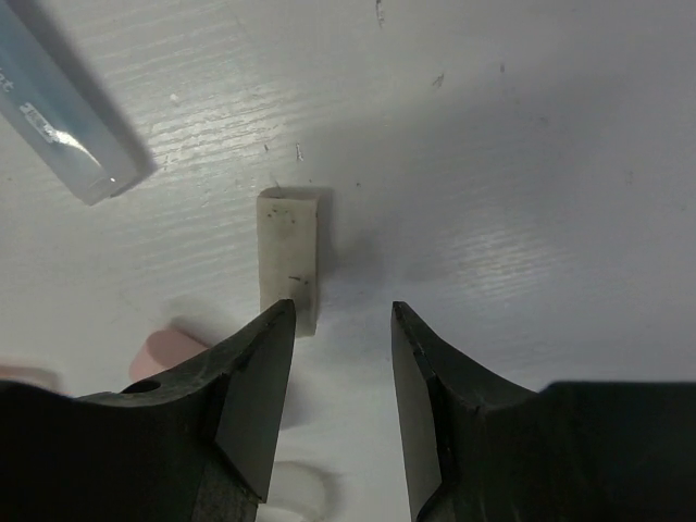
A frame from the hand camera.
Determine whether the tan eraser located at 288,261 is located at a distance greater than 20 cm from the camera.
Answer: no
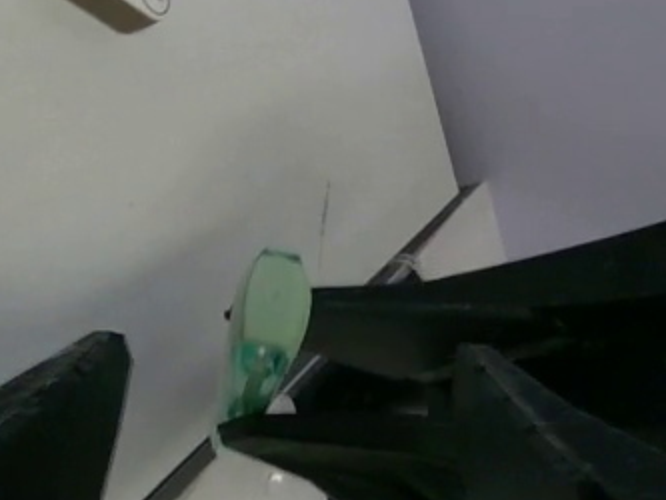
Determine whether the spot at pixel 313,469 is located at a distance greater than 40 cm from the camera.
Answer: no
